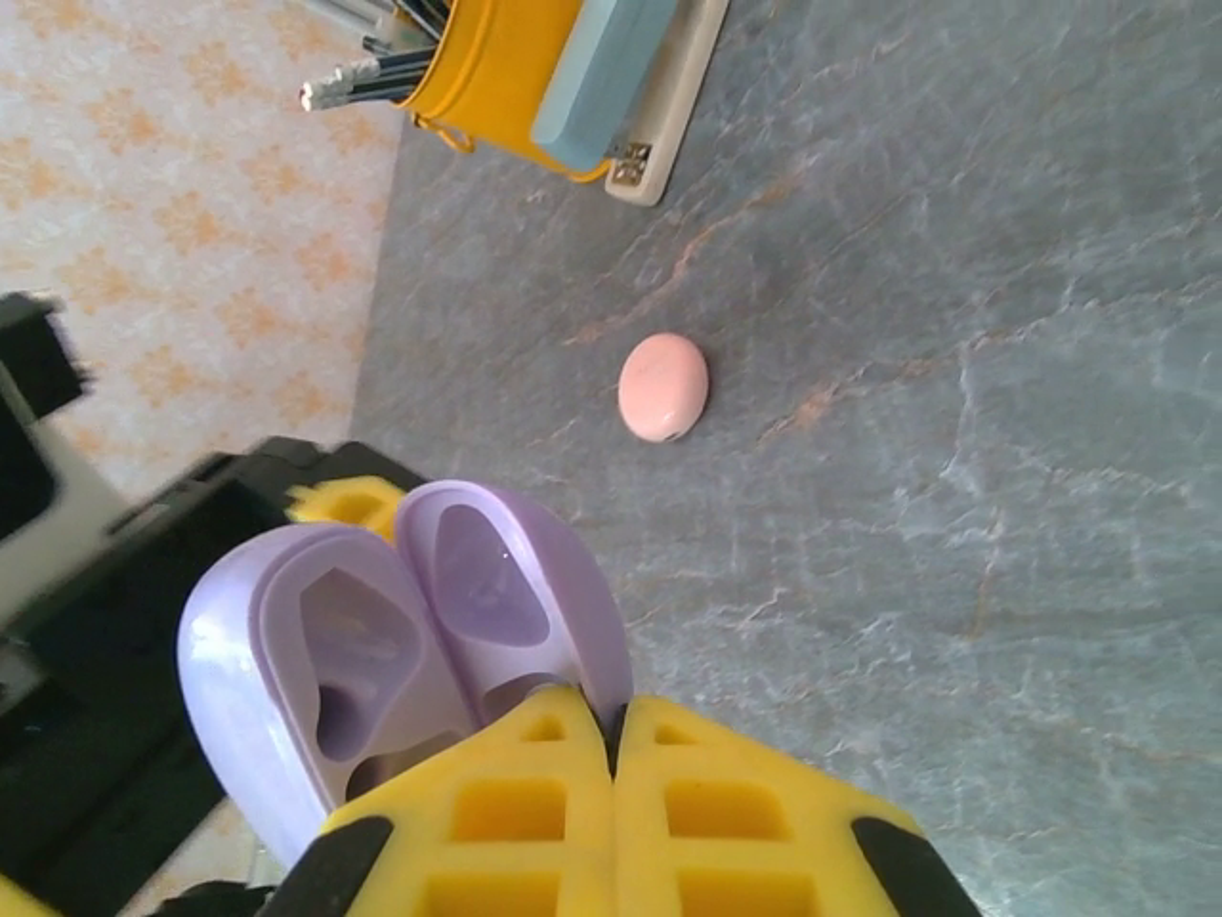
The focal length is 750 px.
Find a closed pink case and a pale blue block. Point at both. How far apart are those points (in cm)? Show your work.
Closed pink case: pixel (663, 386), depth ≈ 33.0 cm
Pale blue block: pixel (602, 77), depth ≈ 34.3 cm
Difference in the image plane ≈ 14.7 cm
Depth difference = 34.3 − 33.0 = 1.3 cm
Total distance = √(difference in the image plane² + depth difference²) = √(14.7² + 1.3²) = 14.8 cm
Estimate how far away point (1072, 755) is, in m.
0.204
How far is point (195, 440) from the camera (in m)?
0.710
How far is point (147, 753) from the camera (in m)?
0.167
